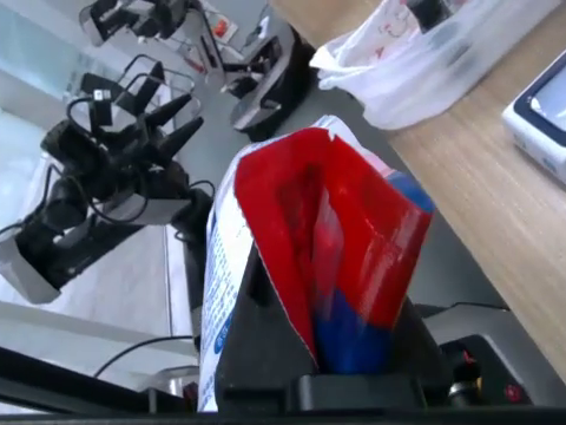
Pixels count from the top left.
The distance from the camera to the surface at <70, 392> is 12.9 inches.
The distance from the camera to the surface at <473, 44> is 19.2 inches.
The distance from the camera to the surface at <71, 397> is 12.9 inches.
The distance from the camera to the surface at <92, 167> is 20.7 inches.
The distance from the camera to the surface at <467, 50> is 19.4 inches.
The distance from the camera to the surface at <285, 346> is 3.0 inches.
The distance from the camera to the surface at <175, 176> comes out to 23.7 inches.
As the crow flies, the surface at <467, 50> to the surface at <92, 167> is 20.4 inches.
